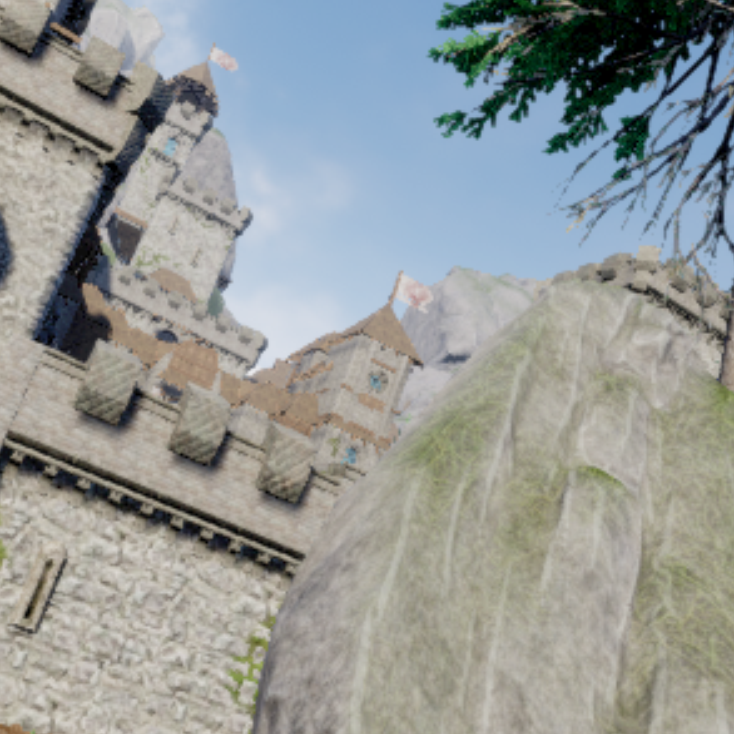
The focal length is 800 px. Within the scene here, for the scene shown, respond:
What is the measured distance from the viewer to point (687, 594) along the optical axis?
10.4 ft

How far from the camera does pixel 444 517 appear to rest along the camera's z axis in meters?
3.00

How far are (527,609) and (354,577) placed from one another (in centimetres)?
59

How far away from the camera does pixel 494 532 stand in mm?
3093

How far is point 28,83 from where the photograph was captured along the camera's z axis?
28325mm

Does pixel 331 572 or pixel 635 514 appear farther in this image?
pixel 635 514

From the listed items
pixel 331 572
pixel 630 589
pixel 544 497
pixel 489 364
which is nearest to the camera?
pixel 331 572

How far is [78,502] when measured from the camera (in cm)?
2155

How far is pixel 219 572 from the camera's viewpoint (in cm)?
2351

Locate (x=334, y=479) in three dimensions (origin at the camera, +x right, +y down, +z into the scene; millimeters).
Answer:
(-1208, 3632, 25405)

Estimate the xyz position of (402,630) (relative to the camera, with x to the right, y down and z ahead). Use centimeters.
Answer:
(9, 84, 256)

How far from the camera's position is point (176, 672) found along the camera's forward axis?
22.4 metres

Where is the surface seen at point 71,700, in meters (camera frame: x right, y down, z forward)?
(-8.32, 9.37, 20.79)

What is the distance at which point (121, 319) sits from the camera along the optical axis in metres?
70.2

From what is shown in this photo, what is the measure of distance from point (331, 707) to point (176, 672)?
22.4 m

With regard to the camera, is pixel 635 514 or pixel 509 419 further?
pixel 509 419

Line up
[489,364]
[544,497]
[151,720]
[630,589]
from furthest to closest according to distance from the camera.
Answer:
[151,720]
[489,364]
[544,497]
[630,589]

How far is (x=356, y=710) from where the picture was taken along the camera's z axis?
227cm

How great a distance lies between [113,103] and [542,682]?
3112 cm

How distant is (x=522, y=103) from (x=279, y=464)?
1680 centimetres

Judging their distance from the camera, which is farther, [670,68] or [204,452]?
[204,452]

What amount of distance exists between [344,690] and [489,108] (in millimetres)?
7518

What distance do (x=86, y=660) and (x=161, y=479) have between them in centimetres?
553
